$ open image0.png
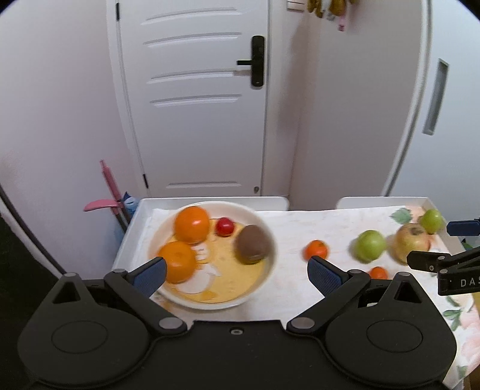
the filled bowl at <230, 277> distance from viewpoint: 31.2 centimeters
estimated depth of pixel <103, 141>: 94.1 centimeters
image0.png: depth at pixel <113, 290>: 7.6 centimeters
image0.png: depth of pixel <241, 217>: 38.6 centimeters
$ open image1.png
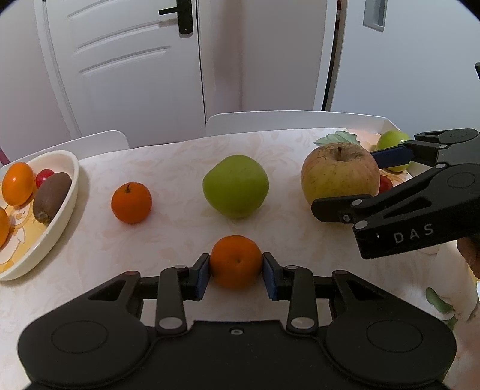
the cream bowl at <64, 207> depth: 16.3 centimeters
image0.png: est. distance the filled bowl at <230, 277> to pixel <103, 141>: 100.6 centimeters
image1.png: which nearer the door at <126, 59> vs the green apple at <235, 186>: the green apple
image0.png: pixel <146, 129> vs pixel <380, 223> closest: pixel <380, 223>
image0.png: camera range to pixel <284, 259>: 34.2 centimeters
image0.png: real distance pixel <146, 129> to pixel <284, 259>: 114.3 centimeters
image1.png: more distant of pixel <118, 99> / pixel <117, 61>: pixel <118, 99>
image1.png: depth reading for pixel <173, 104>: 104.8 centimeters
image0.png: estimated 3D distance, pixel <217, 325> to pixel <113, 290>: 4.7 centimeters
